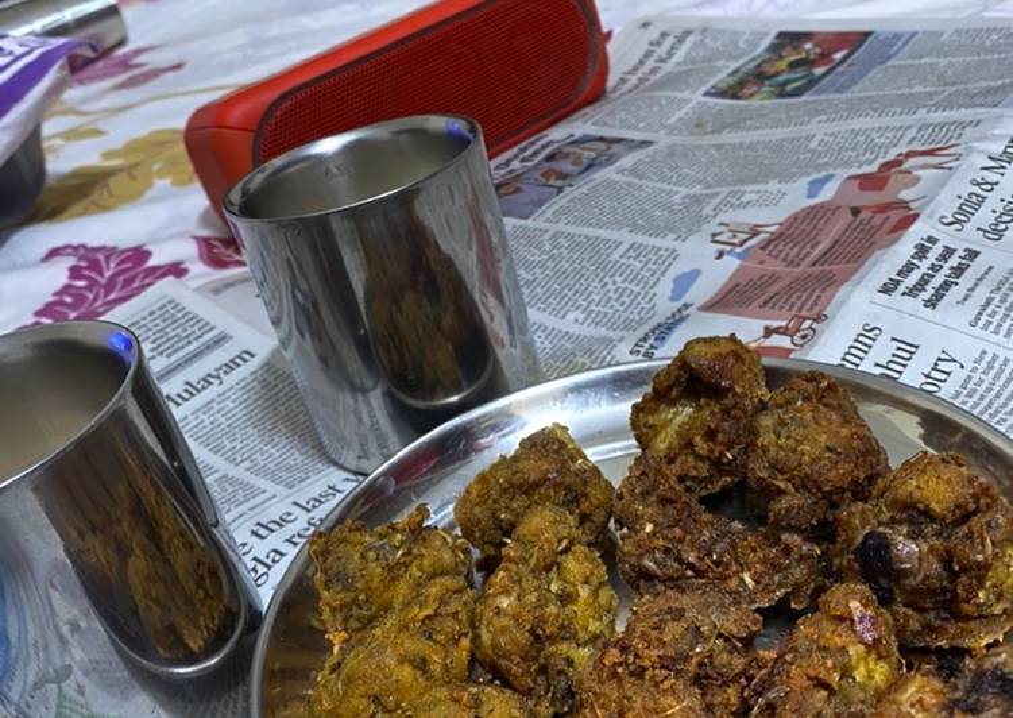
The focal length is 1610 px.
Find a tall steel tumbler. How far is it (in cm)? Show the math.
Position in the image: (386, 280)
Edge pixels: (351, 131), (418, 433)
Apparent size = √((418 - 351)² + (433 - 131)²) = 309 px
Physical size ≈ 8.7 cm
Distance = focal length · physical size / apparent size = 1610 · 8.7 / 309 = 45.3 cm
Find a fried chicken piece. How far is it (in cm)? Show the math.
Position in the image: (545, 609)
Edge pixels: (534, 703), (559, 509)
Apparent size = √((559 - 534)² + (703 - 509)²) = 196 px
Physical size ≈ 4.5 cm
Distance = focal length · physical size / apparent size = 1610 · 4.5 / 196 = 37.0 cm
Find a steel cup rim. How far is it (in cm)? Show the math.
Position in the image: (337, 142)
Edge pixels: (221, 204), (480, 128)
Apparent size = √((480 - 221)² + (204 - 128)²) = 270 px
Physical size ≈ 7.8 cm
Distance = focal length · physical size / apparent size = 1610 · 7.8 / 270 = 46.5 cm
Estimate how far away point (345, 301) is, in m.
0.44
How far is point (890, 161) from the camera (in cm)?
56.1
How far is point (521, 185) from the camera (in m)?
0.63
